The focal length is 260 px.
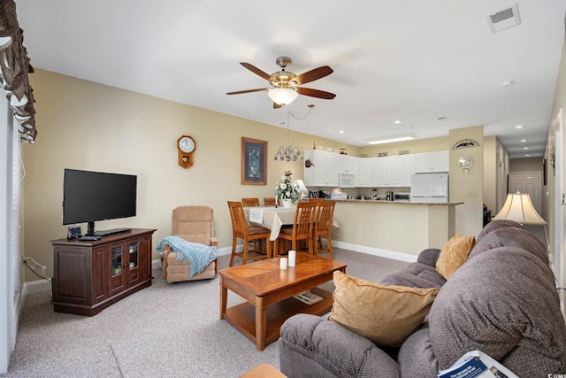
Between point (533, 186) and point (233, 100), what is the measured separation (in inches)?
480

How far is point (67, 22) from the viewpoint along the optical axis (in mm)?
2256

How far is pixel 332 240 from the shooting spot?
18.1 feet

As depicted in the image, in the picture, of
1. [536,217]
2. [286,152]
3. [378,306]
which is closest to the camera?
[378,306]

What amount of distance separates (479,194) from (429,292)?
5718 mm

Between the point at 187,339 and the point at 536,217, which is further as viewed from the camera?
the point at 536,217

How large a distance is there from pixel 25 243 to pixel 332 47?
4028 mm

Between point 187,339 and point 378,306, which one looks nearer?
point 378,306

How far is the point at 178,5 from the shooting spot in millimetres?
2037

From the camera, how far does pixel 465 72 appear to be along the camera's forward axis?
10.1ft

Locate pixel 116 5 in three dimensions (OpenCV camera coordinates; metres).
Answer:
(-1.30, -1.43, 2.04)

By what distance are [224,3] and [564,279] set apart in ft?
12.0

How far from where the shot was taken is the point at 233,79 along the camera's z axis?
3.32m

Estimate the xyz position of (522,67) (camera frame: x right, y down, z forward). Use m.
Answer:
(2.69, -1.36, 2.95)

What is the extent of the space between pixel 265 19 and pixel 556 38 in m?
2.64

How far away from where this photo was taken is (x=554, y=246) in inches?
150

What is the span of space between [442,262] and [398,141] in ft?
18.6

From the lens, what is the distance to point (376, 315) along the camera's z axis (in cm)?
107

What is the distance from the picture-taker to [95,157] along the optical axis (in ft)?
11.4

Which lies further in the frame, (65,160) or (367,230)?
(367,230)

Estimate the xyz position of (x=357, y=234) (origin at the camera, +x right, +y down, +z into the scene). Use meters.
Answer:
(1.45, 0.87, 5.08)

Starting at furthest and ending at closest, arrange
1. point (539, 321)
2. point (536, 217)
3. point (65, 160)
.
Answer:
point (65, 160) → point (536, 217) → point (539, 321)

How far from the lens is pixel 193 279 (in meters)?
3.32
